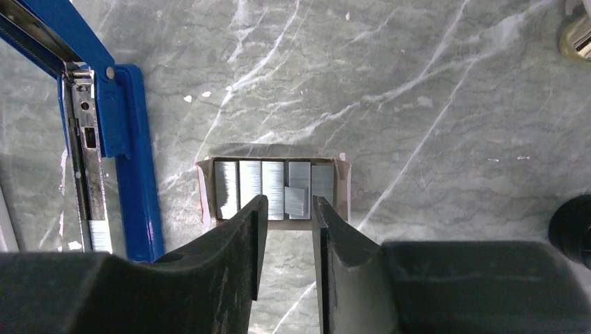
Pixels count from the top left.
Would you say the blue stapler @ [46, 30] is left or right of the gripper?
Left.
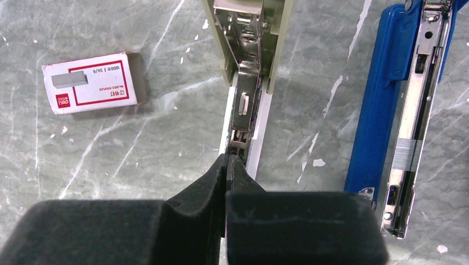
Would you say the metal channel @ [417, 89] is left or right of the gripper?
Right.
